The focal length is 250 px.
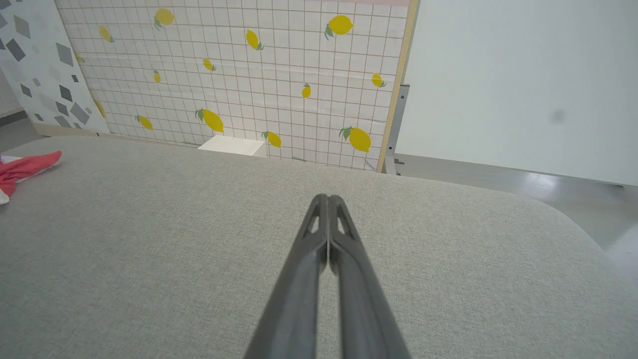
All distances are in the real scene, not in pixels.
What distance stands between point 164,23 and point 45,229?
0.830 metres

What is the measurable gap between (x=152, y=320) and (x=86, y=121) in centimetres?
140.6

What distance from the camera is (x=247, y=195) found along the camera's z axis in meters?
0.350

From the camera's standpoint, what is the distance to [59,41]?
36.17 inches

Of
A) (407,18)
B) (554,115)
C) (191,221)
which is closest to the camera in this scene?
(191,221)

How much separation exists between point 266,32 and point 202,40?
239 millimetres

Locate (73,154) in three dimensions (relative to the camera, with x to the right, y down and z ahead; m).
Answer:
(-0.455, -0.045, 0.434)

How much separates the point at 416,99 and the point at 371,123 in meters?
0.254

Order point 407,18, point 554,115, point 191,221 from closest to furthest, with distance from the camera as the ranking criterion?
1. point 191,221
2. point 407,18
3. point 554,115

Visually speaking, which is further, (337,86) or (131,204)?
(337,86)

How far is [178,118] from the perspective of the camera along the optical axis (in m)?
1.025

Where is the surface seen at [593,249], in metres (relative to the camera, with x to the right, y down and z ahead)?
(0.379, 0.098, 0.322)

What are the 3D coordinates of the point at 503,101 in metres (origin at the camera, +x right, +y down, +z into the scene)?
(0.694, -0.292, 0.914)

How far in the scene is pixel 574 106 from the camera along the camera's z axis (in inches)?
34.34

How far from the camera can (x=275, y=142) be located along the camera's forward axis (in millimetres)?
998

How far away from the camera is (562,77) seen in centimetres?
83.0

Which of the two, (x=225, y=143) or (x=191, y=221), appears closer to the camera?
(x=191, y=221)

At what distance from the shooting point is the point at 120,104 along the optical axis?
1040 millimetres

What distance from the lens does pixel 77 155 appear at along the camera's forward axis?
0.431 m

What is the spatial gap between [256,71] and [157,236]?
728mm

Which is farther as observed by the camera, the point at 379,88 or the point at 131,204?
the point at 379,88

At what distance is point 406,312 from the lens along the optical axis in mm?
223

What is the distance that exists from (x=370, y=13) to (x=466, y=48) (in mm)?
397
